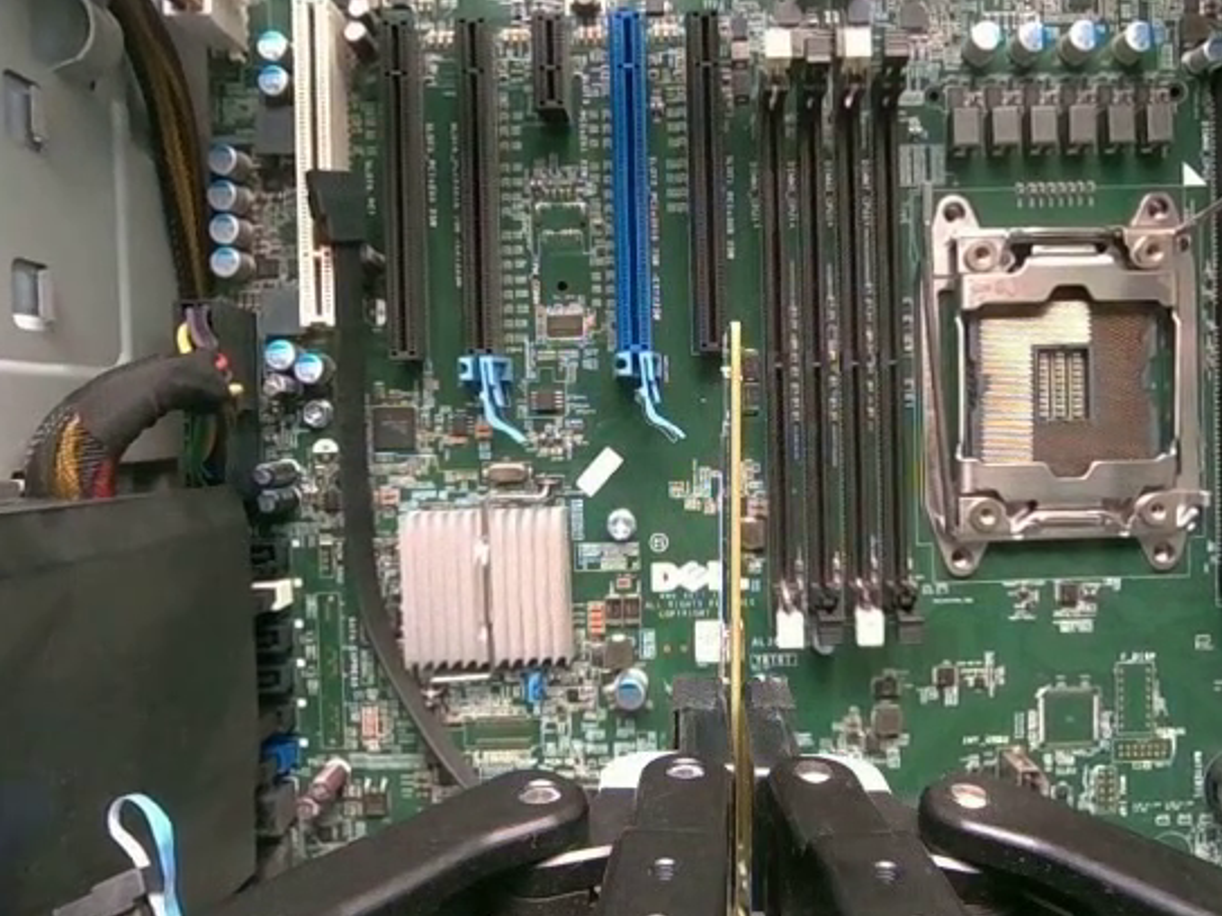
Q: To head to the heatsink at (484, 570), should the CPU socket move down or up in the image?
A: down
Q: Compared with the motherboard at (910, 133), is the heatsink on the right or the left in the picture?
A: left
Q: Toward which side of the frame must the heatsink be moved to get to the CPU socket? Say left or right.
A: right
Q: Can you confirm whether the heatsink is narrower than 3 centimeters?
A: no
Q: with the motherboard at (910, 133) as reference, is the heatsink up or down in the image
A: down
